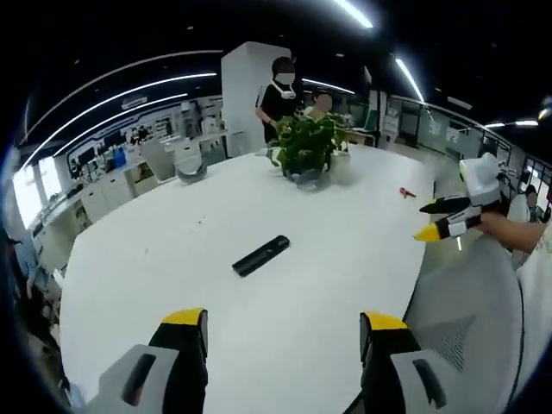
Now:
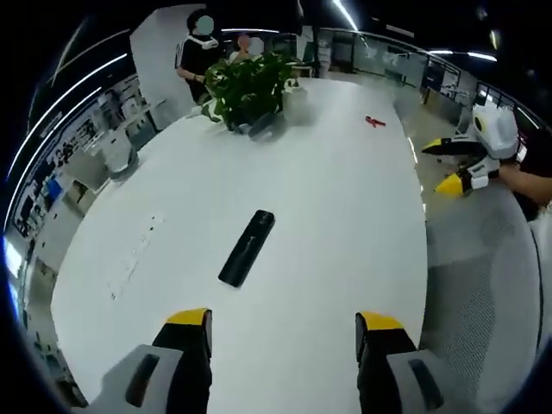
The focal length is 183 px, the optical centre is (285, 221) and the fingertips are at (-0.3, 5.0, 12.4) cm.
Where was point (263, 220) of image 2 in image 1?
[281, 242]
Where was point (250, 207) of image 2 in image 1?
[276, 232]
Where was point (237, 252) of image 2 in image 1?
[253, 255]
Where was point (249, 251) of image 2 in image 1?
[263, 257]
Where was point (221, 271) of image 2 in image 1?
[236, 262]
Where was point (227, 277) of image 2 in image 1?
[239, 267]
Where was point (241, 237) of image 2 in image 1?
[260, 247]
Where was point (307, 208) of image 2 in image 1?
[318, 244]
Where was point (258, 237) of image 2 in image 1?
[273, 251]
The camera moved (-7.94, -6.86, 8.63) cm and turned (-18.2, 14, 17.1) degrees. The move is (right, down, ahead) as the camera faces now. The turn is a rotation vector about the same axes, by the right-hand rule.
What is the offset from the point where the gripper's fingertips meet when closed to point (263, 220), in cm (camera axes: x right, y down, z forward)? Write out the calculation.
In image 1: (281, 242)
Lens distortion: small
Corrected for the turn = (281, 242) rotated by (18.2, -14, -17.1) degrees = (233, 191)
Disparity in x = 233 - 263 = -30 px
Pixels from centre = 233 - 285 = -52 px
Depth = (focal length * move right - pixels from centre * move ahead) / disparity = (183 * (-7.94) - (-52) * 8.63) / (-30) = (-1453.02 - (-448.76)) / (-30) = -1004.26 / (-30) = 33.5 cm
Right of the camera = (x - centre x) * depth / focal length = (263 - 285) * 33.5 / 183 = -4.0 cm
Down from the camera = (y - centre y) * depth / focal length = (220 - 221) * 33.5 / 183 = -0.2 cm
From the fingertips = (right, down, depth) - fingertips = (-4.0, -0.2, 33.5) - (-0.3, 5.0, 12.4) = (-3.7, -5.2, 21.1) cm
Between the fingers? no
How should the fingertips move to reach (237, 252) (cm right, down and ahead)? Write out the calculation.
In image 1: (253, 255)
Lens distortion: small
Corrected for the turn = (253, 255) rotated by (18.2, -14, -17.1) degrees = (209, 213)
Disparity in y = 213 - 252 = -39 px
Pixels from centre = 213 - 221 = -8 px
Depth = (focal length * move down - pixels from centre * move ahead) / disparity = (183 * (-6.86) - (-8) * 8.63) / (-39) = (-1255.38 - (-69.04)) / (-39) = -1186.34 / (-39) = 30.4 cm
Right of the camera: about -8.3 cm
Down from the camera: about 5.3 cm
From the fingertips = (right, down, depth) - fingertips = (-8.3, 5.3, 30.4) - (-0.3, 5.0, 12.4) = (-8.0, 0.3, 18.0) cm
Between the fingers? no
